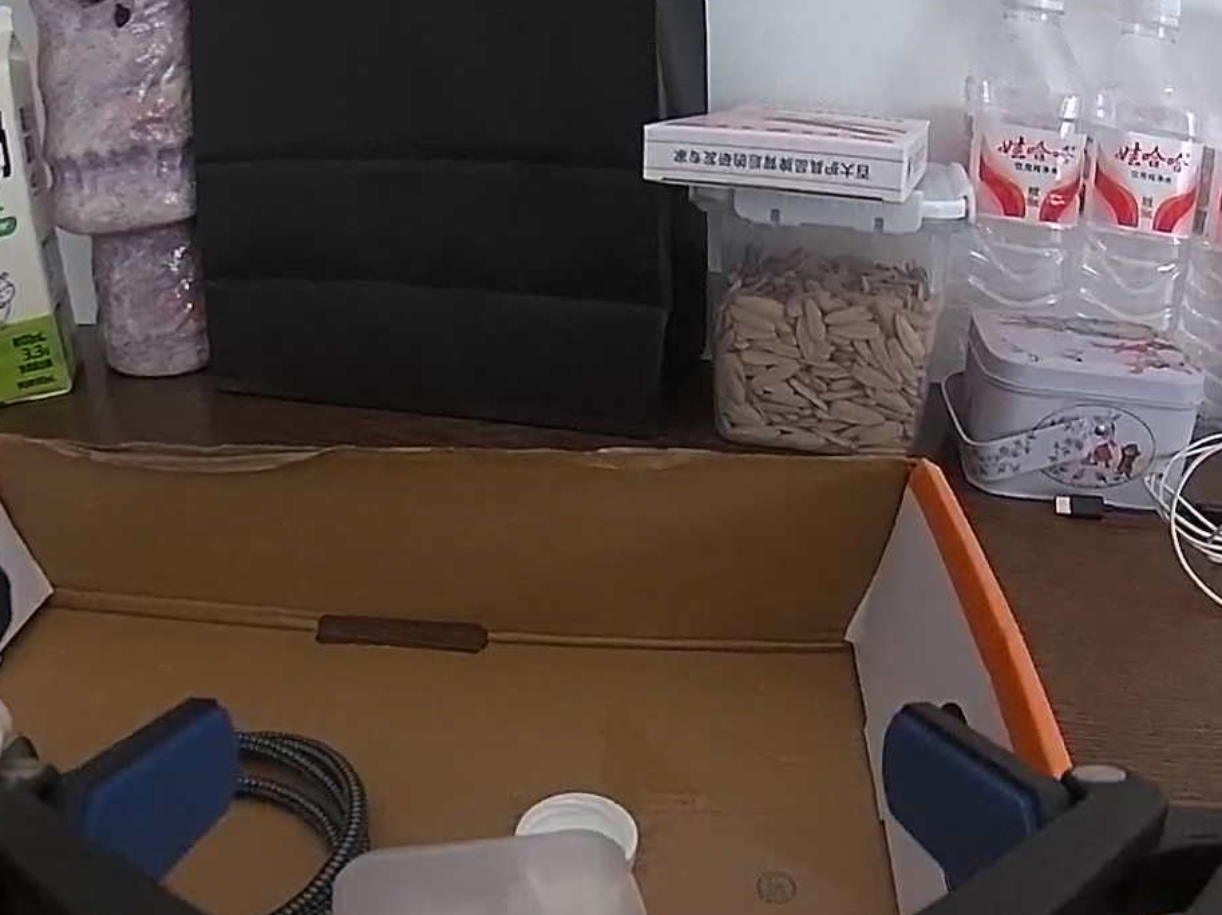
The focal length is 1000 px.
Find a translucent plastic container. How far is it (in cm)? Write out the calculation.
Pixel: (831, 290)
Edge pixels: (713, 326), (940, 306)
Size in pixels = sqrt((940 - 713)**2 + (326 - 306)**2) = 228 px
True size ~ 10.0 cm
Distance from the camera = focal length * true size / size in pixels = 1000 * 10.0 / 228 = 43.9 cm
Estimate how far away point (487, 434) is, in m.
0.472
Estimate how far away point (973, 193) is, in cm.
39.0
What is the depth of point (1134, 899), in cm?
7.5
